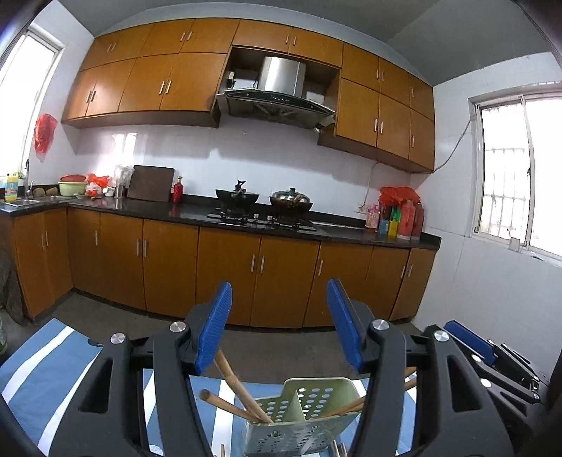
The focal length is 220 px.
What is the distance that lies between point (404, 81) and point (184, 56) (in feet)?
6.420

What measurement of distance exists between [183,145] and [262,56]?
1011mm

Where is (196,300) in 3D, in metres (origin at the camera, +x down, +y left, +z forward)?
(0.478, 0.555, 1.301)

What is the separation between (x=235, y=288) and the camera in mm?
1328

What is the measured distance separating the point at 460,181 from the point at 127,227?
100.85 inches

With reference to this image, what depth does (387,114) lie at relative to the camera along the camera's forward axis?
1.501 metres

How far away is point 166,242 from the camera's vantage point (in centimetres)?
120.2

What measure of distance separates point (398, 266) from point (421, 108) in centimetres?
153.0

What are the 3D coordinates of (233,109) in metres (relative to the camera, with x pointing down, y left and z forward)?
(-0.942, 0.374, 1.507)

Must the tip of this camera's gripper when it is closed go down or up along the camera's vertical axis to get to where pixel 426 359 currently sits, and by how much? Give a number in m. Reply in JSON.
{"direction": "down", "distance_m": 0.020}

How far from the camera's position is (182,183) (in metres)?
1.688

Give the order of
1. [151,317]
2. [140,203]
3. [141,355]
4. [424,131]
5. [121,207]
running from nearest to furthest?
1. [141,355]
2. [121,207]
3. [151,317]
4. [140,203]
5. [424,131]

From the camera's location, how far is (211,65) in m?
1.215

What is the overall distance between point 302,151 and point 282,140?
193 mm

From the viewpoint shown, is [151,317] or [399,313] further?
[399,313]

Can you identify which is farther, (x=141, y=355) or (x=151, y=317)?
(x=151, y=317)

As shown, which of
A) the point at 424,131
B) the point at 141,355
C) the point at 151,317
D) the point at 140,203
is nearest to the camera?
the point at 141,355

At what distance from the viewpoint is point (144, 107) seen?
3.905 feet

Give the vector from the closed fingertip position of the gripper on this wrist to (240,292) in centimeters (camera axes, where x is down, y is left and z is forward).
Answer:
(38.0, 25.4, 120.9)

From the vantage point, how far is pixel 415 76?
1.479m

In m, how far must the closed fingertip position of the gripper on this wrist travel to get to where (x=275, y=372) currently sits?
1.211

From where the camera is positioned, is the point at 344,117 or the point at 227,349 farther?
the point at 344,117

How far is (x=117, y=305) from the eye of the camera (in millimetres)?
1243

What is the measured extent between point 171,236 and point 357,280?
4.212 ft

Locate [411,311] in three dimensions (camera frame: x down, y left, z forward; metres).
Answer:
(0.783, -1.231, 1.649)

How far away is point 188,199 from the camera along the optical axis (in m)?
1.703

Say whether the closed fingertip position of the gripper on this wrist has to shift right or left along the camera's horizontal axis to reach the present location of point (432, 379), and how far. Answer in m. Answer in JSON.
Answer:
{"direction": "right", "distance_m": 0.057}
